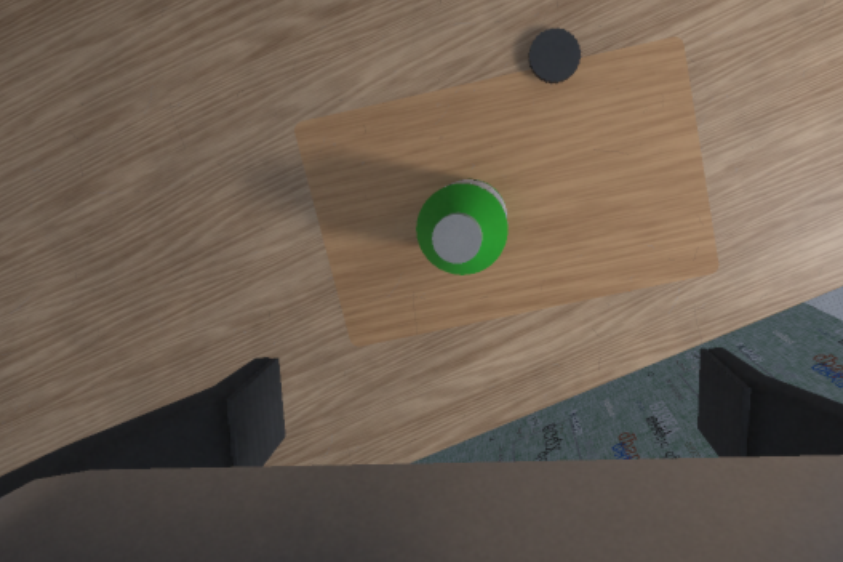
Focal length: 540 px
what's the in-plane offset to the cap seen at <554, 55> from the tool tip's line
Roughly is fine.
5 centimetres right, then 14 centimetres up.

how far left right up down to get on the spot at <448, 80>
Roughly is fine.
4 centimetres left, then 12 centimetres up.

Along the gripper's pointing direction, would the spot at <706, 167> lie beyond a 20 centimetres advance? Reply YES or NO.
YES.

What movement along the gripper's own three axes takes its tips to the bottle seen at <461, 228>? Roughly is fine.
2 centimetres left, then 1 centimetre up, then 20 centimetres forward.

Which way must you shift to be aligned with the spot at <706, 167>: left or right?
Right.

